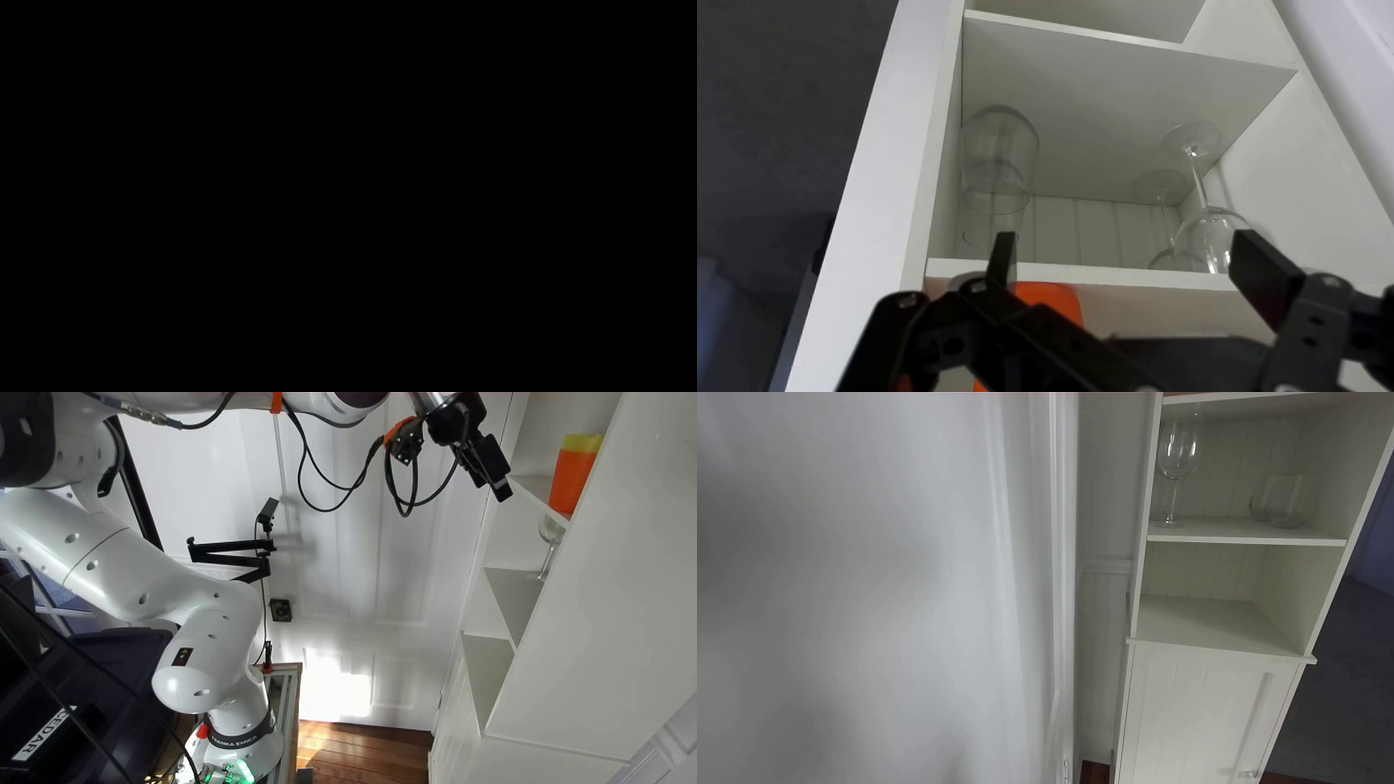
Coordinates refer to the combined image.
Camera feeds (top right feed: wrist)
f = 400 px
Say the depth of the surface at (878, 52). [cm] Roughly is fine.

approximately 178 cm

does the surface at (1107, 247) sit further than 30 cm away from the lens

yep

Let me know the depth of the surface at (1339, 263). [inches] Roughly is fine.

approximately 14 in

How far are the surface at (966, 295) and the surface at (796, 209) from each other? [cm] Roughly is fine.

approximately 324 cm

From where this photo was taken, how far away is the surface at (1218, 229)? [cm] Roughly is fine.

approximately 42 cm

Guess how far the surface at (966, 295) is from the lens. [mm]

approximately 112 mm

